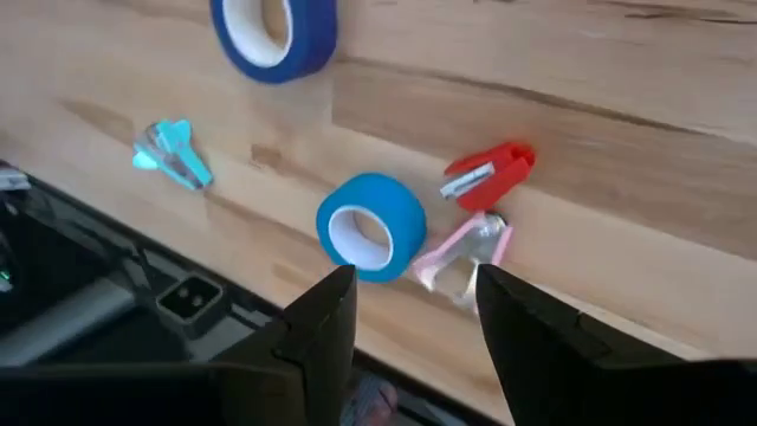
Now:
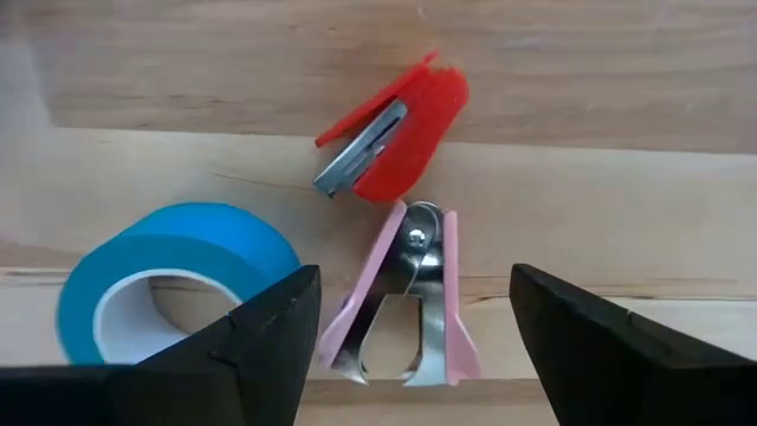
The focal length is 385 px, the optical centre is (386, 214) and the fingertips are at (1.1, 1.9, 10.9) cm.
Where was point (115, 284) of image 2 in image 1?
[339, 209]
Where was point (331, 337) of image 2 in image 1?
[424, 262]
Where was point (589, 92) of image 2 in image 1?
[624, 183]
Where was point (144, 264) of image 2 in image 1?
[352, 203]
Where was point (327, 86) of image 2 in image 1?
[463, 138]
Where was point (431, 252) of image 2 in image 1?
[491, 240]
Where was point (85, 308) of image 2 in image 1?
[326, 217]
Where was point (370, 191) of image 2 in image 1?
[465, 204]
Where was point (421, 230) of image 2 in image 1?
[489, 228]
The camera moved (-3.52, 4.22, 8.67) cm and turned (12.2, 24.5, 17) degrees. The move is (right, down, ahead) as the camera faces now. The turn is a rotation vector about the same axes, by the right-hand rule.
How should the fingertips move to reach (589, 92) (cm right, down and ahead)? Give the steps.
Match in image 1: (624, 183)
Lens distortion: small
With the camera's turn undone = (624, 183) rotated by (-12.2, -24.5, -17) degrees = (431, 228)
Parallax in x = 431 − 589 = -158 px
Pixels from centre = 431 − 386 = 45 px
Depth = (focal length × move right − pixels from centre × move ahead) ÷ parallax = (385 × (-3.52) − 45 × 8.67) ÷ (-158) = (-1355.2 − 390.15) ÷ (-158) = -1745.35 ÷ (-158) = 11.0 cm
Right of the camera = (x − centre x) × depth ÷ focal length = (589 − 386) × 11.0 ÷ 385 = 5.8 cm
Down from the camera = (y − centre y) × depth ÷ focal length = (92 − 214) × 11.0 ÷ 385 = -3.5 cm
From the fingertips = (right, down, depth) − fingertips = (5.8, -3.5, 11.0) − (1.1, 1.9, 10.9) = (4.7, -5.4, 0.1) cm
Is that point where the fingertips would close? no
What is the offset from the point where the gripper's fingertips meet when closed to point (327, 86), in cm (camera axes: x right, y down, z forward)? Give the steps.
Match in image 1: (463, 138)
Lens distortion: small
With the camera's turn undone = (463, 138) rotated by (-12.2, -24.5, -17) degrees = (284, 226)
Parallax in y = 226 − 86 = 140 px
Pixels from centre = 226 − 214 = 12 px
Depth = (focal length × move down − pixels from centre × move ahead) ÷ parallax = (385 × 4.22 − 12 × 8.67) ÷ 140 = (1624.7 − 104.04) ÷ 140 = 1520.66 ÷ 140 = 10.9 cm
Right of the camera = (x − centre x) × depth ÷ focal length = (327 − 386) × 10.9 ÷ 385 = -1.7 cm
Down from the camera = (y − centre y) × depth ÷ focal length = (86 − 214) × 10.9 ÷ 385 = -3.6 cm
From the fingertips = (right, down, depth) − fingertips = (-1.7, -3.6, 10.9) − (1.1, 1.9, 10.9) = (-2.8, -5.5, 0.0) cm
Is that point where the fingertips would close? no
